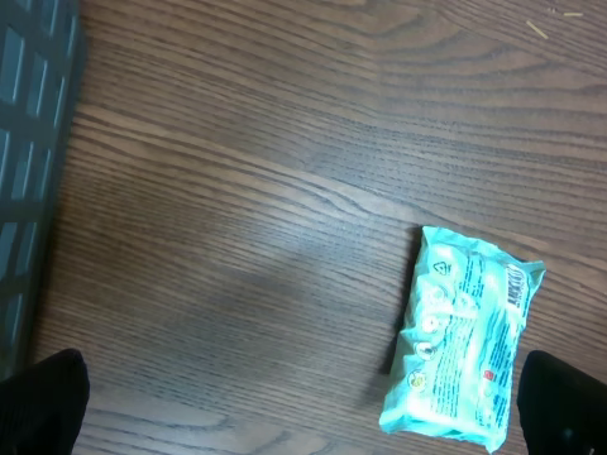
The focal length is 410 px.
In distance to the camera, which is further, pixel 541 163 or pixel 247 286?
pixel 541 163

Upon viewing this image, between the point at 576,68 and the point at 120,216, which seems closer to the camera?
the point at 120,216

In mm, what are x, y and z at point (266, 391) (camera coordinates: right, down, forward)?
(-24, 105, 263)

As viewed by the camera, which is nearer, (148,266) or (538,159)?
(148,266)

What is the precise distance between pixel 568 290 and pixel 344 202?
16.9 cm

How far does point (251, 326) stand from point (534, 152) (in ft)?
0.736

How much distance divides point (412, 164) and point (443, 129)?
0.105 ft

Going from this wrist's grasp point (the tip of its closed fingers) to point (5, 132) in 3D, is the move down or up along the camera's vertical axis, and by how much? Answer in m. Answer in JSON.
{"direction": "up", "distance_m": 0.075}

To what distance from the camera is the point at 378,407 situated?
0.271 metres

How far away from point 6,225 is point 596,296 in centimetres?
36.2

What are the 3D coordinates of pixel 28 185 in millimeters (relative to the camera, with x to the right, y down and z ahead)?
(-140, -22, 206)

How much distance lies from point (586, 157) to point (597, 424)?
275 mm

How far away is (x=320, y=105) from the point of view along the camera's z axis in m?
0.266

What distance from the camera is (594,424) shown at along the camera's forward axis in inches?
2.72

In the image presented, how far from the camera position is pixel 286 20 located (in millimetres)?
263

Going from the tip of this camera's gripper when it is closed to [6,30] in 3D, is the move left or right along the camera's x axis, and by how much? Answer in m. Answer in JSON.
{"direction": "left", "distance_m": 0.115}

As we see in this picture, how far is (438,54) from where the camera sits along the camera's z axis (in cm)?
27.4

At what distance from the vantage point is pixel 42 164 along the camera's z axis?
219 millimetres

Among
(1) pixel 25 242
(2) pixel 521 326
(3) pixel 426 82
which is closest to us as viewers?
(1) pixel 25 242

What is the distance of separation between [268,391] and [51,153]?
0.633 ft

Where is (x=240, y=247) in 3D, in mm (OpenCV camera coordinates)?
(-40, 12, 261)

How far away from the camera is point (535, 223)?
28.2 cm

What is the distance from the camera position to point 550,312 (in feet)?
0.931

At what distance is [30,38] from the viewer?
18.0cm

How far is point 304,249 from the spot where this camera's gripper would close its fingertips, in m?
0.171

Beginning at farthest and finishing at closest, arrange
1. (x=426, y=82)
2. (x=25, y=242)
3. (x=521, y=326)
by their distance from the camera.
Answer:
1. (x=426, y=82)
2. (x=521, y=326)
3. (x=25, y=242)

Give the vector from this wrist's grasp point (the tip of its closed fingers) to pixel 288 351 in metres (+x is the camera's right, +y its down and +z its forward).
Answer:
(-0.007, 0.046, 0.170)
